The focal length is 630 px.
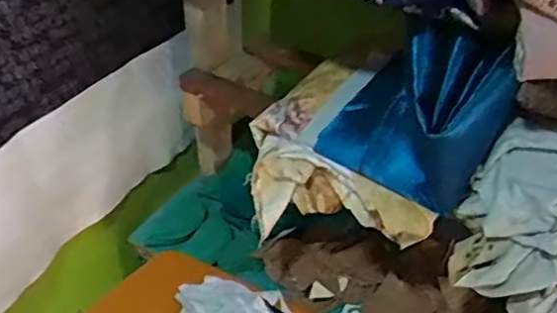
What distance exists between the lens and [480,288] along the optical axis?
68.2 centimetres

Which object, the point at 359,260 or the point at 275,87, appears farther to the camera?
the point at 275,87

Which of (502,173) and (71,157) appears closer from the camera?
(502,173)

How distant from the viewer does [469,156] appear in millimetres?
671

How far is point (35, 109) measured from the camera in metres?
0.827

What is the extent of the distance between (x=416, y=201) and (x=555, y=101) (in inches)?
7.11

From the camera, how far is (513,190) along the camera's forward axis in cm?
63.7

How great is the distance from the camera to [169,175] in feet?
3.704

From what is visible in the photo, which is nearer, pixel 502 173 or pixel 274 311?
pixel 502 173

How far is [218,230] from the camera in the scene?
102.4 cm

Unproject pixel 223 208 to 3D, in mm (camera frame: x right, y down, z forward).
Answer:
(-92, 87, 1042)

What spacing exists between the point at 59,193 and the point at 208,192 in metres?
0.250

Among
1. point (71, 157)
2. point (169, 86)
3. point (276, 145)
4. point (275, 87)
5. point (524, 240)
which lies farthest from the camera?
point (275, 87)

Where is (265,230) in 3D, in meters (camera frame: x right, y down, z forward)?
(-0.016, 0.090, 0.763)

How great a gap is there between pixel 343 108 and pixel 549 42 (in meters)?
0.252

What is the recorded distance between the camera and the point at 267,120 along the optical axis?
761mm

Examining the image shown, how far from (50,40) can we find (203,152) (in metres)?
0.349

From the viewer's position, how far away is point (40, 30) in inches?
31.14

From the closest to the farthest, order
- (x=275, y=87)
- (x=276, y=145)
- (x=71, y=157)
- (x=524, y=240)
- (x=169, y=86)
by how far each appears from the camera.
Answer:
(x=524, y=240) → (x=276, y=145) → (x=71, y=157) → (x=169, y=86) → (x=275, y=87)

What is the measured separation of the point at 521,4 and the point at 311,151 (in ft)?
0.941

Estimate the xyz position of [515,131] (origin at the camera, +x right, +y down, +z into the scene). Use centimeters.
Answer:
(26.0, -2.8, 68.0)

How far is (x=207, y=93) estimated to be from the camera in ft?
2.986

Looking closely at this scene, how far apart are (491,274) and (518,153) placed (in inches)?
5.29
